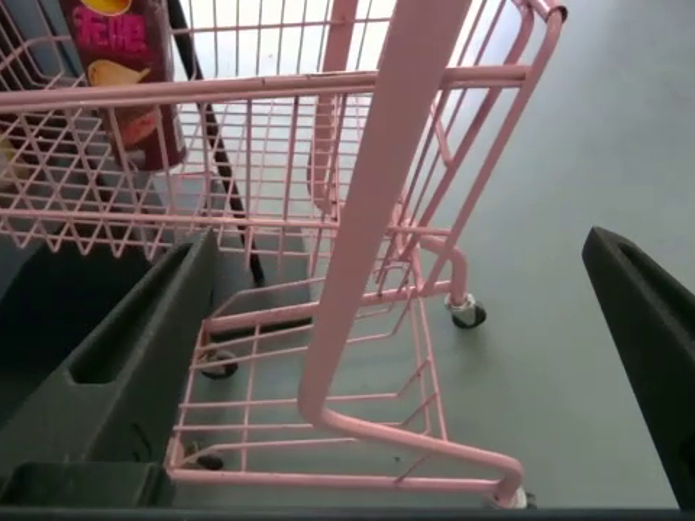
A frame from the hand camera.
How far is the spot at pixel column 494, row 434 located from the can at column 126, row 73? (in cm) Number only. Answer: 69.3
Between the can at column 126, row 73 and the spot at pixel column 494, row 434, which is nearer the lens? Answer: can at column 126, row 73
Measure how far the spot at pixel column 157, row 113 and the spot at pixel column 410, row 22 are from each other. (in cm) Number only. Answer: 21.7
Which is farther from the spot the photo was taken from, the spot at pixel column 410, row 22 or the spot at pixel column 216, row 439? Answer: spot at pixel column 216, row 439
